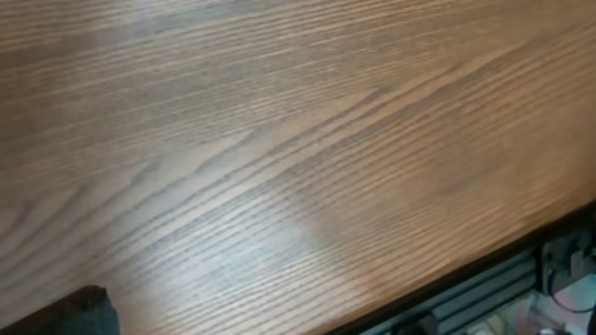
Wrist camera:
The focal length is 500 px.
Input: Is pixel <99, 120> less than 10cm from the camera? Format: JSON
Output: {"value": false}
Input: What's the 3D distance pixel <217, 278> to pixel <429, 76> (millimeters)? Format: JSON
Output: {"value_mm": 237}
